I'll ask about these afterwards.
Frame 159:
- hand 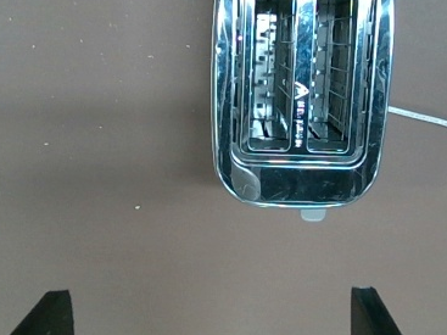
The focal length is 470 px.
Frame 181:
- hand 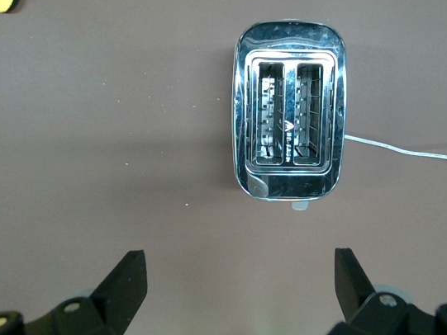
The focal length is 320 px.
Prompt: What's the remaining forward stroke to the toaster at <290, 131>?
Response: 28.2 cm

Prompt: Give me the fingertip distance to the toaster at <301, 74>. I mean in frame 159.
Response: 27.1 cm

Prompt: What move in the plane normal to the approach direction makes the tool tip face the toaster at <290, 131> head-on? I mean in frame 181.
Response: Right by 5.3 cm; up by 3.6 cm

